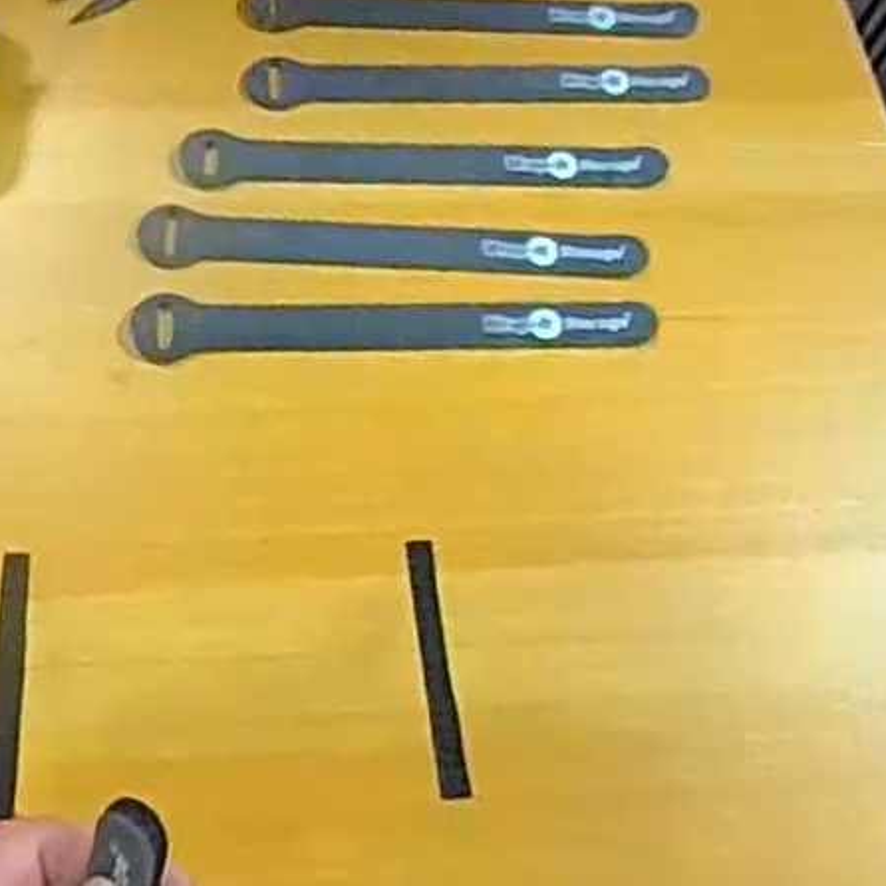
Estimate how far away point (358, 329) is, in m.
0.45
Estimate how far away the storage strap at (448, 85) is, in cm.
50.8
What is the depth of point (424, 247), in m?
0.46
